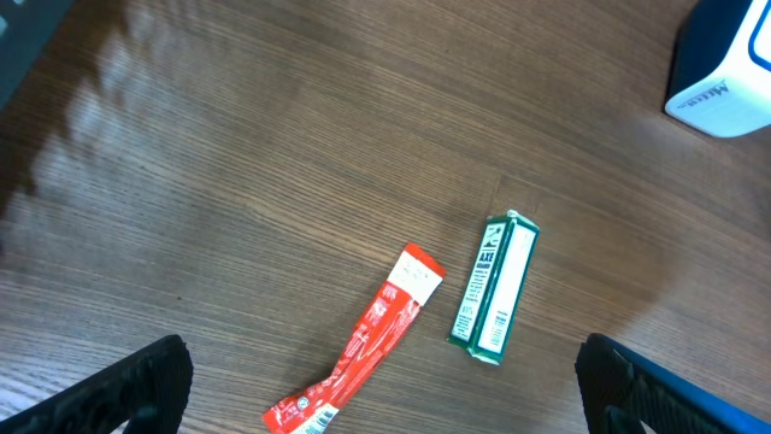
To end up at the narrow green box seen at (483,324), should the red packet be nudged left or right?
Right
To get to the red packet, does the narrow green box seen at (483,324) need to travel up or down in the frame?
Down
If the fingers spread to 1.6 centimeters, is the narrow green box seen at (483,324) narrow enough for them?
No
